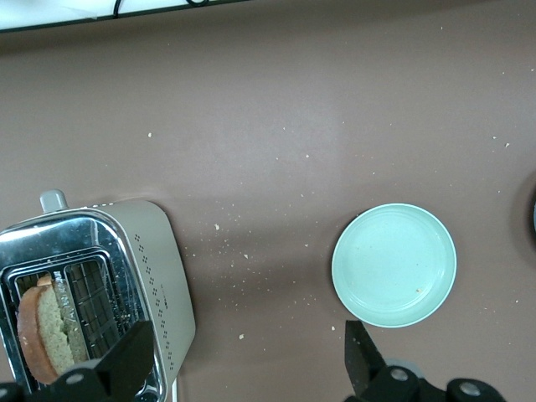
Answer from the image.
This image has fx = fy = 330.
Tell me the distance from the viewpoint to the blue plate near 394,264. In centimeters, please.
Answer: 52.5 centimeters from the camera.
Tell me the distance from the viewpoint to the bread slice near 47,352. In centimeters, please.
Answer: 30.5 centimeters from the camera.
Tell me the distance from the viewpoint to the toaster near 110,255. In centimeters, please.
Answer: 33.4 centimeters from the camera.
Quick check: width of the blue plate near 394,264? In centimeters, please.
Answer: Somewhere near 20.0 centimeters.
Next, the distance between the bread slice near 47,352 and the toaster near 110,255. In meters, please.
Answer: It comes to 0.103 meters.
